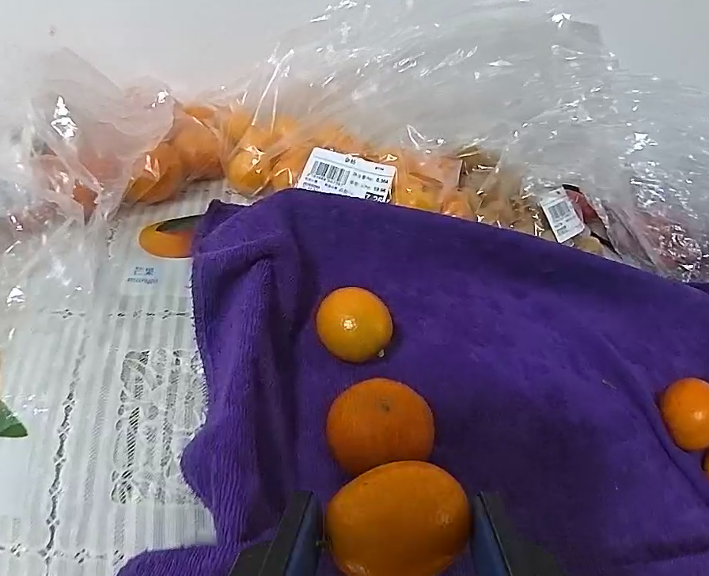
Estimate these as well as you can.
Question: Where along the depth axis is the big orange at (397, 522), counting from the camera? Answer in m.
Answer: 0.102

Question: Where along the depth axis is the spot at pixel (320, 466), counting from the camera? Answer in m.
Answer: 0.183

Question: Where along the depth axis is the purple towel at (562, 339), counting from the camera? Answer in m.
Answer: 0.273

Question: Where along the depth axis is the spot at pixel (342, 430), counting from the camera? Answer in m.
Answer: 0.175

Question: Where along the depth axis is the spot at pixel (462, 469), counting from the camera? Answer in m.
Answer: 0.193

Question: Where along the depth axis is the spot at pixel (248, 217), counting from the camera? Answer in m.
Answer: 0.239

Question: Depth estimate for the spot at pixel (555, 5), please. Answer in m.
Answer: 0.246

